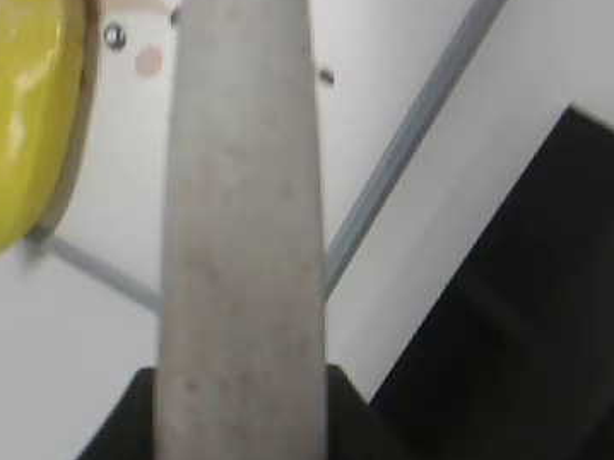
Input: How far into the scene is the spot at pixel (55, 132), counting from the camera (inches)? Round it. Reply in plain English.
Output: Relative to the camera, the spot at pixel (55, 132) sits at a depth of 13 in.
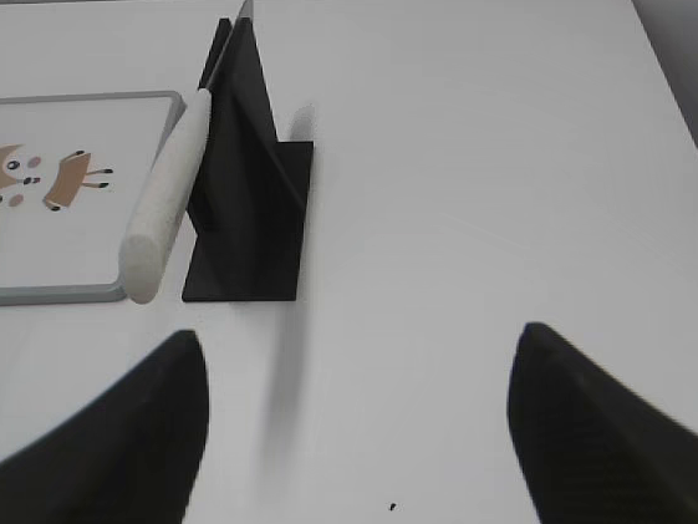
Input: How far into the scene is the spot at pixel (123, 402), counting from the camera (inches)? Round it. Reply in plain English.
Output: Relative to the camera, the spot at pixel (123, 402) sits at a depth of 4 in.
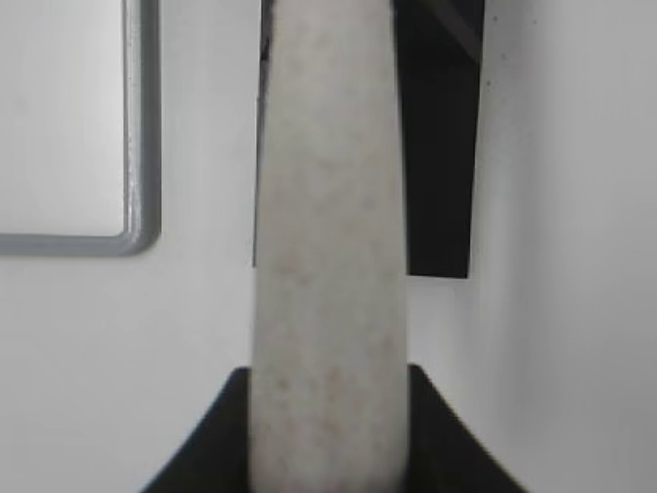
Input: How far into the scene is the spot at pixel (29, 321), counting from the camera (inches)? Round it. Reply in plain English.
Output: Relative to the camera, the spot at pixel (29, 321) sits at a depth of 12 in.
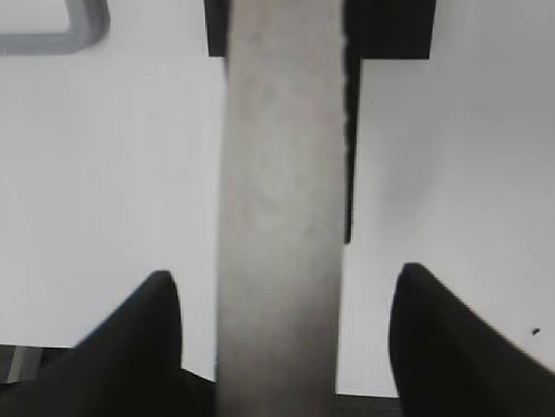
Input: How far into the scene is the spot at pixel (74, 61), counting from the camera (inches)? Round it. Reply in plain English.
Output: Relative to the camera, the spot at pixel (74, 61) sits at a depth of 8 in.
